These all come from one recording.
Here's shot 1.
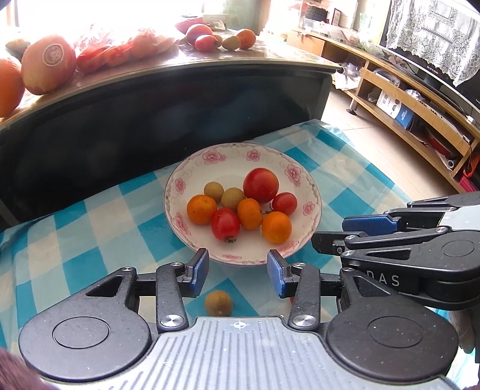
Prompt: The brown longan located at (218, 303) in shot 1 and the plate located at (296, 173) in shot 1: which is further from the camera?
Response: The plate

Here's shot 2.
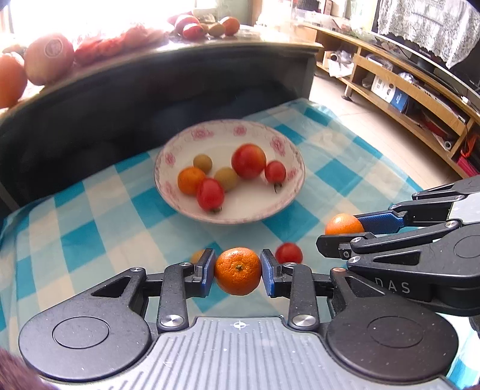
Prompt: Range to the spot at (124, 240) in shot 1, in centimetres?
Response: 23.8 cm

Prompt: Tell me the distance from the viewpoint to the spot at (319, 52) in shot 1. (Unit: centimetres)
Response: 123.2 cm

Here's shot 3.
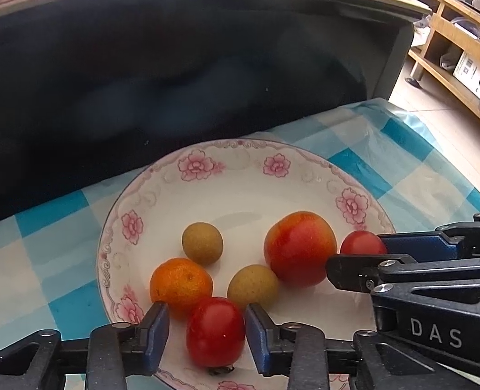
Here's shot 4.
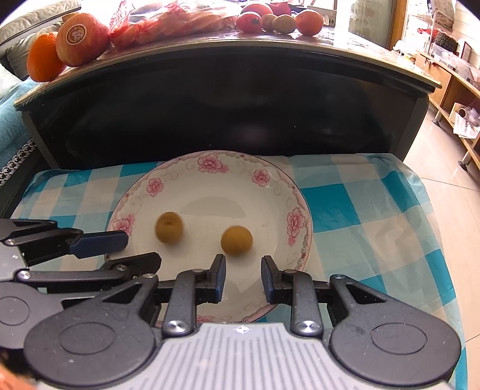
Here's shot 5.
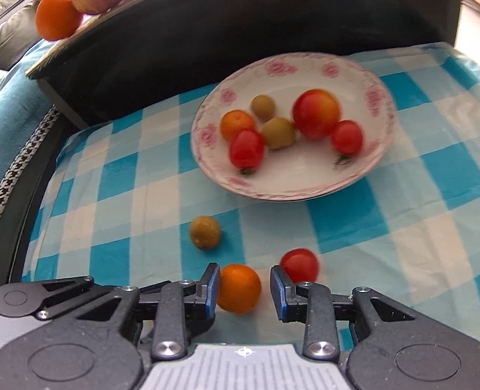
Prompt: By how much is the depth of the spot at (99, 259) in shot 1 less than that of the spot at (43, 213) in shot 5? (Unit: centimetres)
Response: 12.4 cm

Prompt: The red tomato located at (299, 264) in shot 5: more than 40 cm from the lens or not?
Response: No

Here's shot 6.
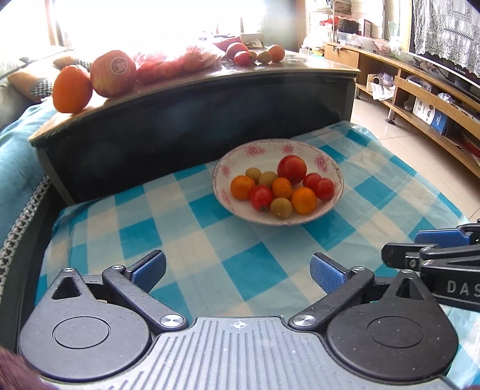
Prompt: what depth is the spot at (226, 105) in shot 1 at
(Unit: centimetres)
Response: 30.6 cm

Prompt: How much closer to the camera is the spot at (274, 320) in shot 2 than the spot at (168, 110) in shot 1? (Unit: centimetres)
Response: 20.4 cm

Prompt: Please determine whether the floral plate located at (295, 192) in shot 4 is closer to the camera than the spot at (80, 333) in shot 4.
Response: No

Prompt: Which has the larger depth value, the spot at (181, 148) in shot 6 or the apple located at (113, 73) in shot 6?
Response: The spot at (181, 148) in shot 6

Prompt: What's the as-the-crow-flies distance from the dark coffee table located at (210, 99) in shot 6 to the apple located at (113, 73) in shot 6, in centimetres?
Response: 16.3 cm

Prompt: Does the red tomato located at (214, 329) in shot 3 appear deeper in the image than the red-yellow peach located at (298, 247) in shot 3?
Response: No

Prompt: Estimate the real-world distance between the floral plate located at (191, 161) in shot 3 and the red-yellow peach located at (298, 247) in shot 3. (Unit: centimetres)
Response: 9.9 cm

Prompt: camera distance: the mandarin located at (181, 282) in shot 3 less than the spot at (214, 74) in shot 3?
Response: Yes

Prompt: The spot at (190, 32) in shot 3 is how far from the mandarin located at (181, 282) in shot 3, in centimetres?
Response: 16.0 cm

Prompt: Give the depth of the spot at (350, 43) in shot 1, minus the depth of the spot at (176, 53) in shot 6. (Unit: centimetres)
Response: 74.6 cm

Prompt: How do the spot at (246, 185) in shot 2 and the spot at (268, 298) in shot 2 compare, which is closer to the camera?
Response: The spot at (268, 298) in shot 2

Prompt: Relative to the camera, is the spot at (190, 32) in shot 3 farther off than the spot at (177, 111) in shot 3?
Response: No

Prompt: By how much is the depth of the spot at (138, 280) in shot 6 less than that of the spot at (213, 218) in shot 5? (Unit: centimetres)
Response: 10.7 cm

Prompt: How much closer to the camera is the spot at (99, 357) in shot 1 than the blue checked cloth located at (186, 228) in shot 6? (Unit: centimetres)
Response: 25.2 cm

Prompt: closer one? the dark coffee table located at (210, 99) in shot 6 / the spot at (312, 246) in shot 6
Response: The spot at (312, 246) in shot 6

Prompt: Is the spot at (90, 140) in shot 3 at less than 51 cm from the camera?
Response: Yes

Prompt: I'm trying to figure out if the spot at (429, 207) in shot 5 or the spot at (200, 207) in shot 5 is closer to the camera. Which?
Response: The spot at (429, 207) in shot 5

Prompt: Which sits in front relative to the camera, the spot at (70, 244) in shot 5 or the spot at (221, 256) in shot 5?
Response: The spot at (221, 256) in shot 5

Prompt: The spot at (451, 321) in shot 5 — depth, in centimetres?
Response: 12.2 cm

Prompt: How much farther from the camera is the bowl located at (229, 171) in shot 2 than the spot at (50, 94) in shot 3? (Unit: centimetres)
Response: 7.3 cm

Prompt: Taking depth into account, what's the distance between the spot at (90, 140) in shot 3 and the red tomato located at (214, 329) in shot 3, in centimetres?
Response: 15.8 cm

